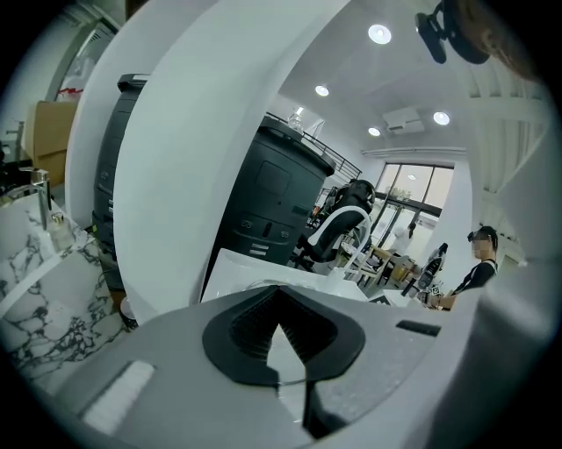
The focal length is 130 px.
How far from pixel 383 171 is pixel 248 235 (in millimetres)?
7124

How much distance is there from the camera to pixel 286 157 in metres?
0.593

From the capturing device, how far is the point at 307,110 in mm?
4490

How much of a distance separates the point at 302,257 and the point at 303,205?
0.899m

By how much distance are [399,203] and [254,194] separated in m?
5.995

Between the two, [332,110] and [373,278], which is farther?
[332,110]

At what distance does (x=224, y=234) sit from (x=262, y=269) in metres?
0.299

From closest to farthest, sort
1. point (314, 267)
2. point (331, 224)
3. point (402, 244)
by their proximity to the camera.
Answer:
point (331, 224) < point (314, 267) < point (402, 244)

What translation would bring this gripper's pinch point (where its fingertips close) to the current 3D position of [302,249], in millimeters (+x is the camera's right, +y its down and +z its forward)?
(263, 271, 1399)

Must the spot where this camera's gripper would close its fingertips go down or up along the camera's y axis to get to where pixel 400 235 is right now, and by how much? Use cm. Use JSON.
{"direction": "down", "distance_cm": 45.5}

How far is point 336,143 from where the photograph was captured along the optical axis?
503.1cm

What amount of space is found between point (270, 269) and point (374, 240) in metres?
5.908

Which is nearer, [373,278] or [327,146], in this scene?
[373,278]

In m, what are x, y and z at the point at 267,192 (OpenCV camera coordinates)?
(-0.056, -0.141, 0.626)

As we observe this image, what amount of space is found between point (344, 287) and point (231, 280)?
54.2cm

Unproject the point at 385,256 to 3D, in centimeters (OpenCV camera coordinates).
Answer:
(117.6, 38.8, 122.2)

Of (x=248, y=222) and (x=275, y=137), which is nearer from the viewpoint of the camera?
(x=275, y=137)

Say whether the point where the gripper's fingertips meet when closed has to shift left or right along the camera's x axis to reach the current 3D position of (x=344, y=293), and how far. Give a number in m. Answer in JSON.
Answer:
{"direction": "right", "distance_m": 0.304}

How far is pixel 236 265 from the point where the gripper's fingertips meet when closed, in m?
0.361

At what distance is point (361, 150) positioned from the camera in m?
5.074

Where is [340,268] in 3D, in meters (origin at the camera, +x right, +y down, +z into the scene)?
(0.249, 0.192, 0.496)

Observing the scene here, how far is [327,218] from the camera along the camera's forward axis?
403 mm

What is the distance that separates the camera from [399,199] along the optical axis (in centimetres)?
413.6

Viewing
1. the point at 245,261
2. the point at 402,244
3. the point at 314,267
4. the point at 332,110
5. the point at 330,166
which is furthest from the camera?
the point at 332,110

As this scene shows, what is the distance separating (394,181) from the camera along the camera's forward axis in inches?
175.69

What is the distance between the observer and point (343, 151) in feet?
16.958

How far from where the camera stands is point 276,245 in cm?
76.5
